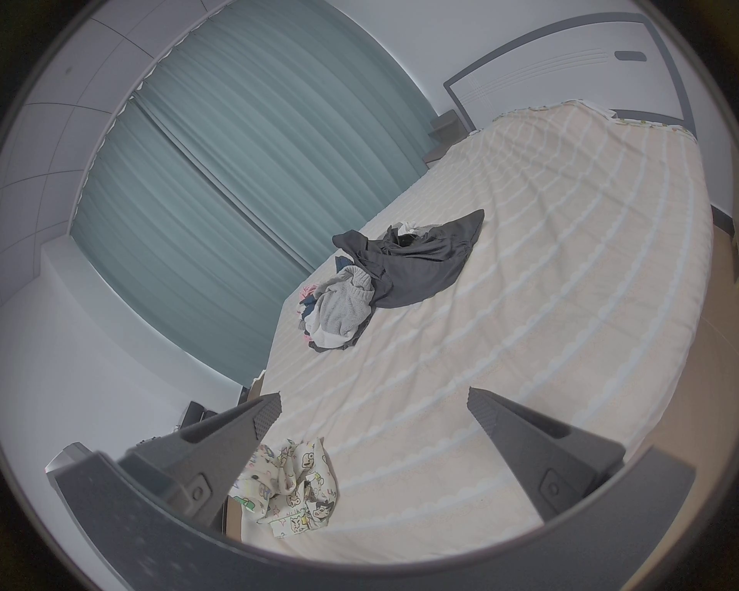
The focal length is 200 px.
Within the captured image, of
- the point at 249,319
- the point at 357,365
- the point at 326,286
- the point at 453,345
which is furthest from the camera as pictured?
the point at 249,319

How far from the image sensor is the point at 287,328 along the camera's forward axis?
1.030 m

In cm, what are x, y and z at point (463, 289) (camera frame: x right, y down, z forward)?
(20.2, -1.3, 40.1)

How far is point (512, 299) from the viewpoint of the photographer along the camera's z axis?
308 mm

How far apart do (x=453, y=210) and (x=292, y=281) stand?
142.2 centimetres

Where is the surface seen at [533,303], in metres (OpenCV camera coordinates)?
(0.274, 0.012, 0.276)

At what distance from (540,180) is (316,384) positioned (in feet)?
2.864

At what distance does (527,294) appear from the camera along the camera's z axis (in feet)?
0.957

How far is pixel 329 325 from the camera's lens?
55.2 centimetres

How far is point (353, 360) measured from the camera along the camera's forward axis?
50.2cm

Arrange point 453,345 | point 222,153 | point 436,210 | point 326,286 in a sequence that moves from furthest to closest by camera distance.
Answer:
1. point 222,153
2. point 436,210
3. point 326,286
4. point 453,345

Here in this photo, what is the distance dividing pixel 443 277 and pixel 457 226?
16.3 centimetres

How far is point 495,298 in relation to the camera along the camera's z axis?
1.100 feet

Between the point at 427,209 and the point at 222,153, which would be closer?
the point at 427,209

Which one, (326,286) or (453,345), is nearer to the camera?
(453,345)

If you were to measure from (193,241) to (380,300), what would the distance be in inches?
67.61

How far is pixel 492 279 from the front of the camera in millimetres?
363

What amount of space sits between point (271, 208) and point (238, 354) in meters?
1.531

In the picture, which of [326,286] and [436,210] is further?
[436,210]

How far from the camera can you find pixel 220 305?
159.7cm

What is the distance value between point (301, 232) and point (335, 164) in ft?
1.912

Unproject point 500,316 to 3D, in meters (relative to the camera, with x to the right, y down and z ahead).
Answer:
(0.226, 0.037, 0.306)

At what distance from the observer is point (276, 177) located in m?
1.264
